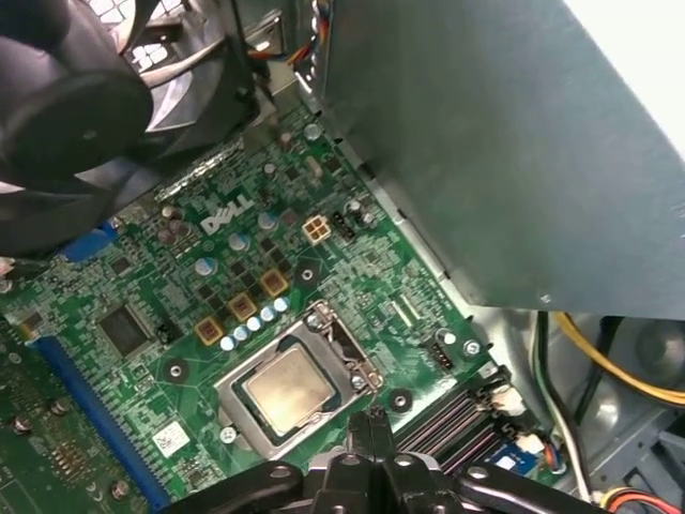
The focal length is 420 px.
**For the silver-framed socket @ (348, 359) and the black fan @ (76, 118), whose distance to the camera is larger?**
silver-framed socket

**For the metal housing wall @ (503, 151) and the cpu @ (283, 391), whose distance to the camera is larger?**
cpu

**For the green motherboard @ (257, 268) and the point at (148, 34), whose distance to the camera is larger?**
green motherboard @ (257, 268)

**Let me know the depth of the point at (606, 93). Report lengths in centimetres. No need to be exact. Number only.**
8

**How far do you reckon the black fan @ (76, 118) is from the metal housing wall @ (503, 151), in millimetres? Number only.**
108

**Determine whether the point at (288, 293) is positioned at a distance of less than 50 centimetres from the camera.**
Yes.

